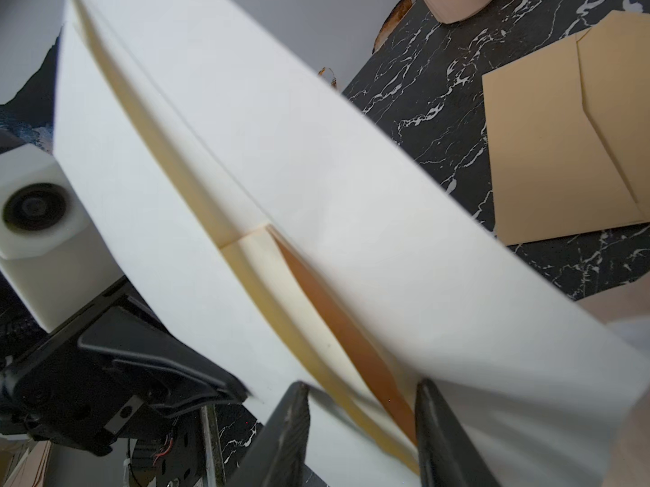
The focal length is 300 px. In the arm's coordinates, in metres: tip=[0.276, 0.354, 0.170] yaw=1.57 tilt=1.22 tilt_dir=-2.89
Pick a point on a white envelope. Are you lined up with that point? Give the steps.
White envelope: at (208, 144)
Going straight down, the gripper lands at: (364, 395)
Gap right in the picture ≈ 0.007 m, ignoring height (the point only appears left of the landing spot because of the viewpoint)
Gap up in the picture ≈ 0.033 m
Picture right, in the arm's axes = (cos(yaw), sin(yaw)) = (cos(1.57), sin(1.57)) = (0.001, 1.000)
Picture up, in the arm's axes = (-sin(yaw), cos(yaw)) = (-1.000, 0.001)
Move = gap right × picture right + gap up × picture up = 0.007 × (0.001, 1.000) + 0.033 × (-1.000, 0.001) = (-0.033, 0.007) m
Target = tip + move = (0.276, 0.354) + (-0.033, 0.007) = (0.243, 0.361) m
Distance to move = √((-0.033)² + 0.007²) = 0.034 m
Lined up (within 0.02 m)? 0.034 ≥ 0.02, so no
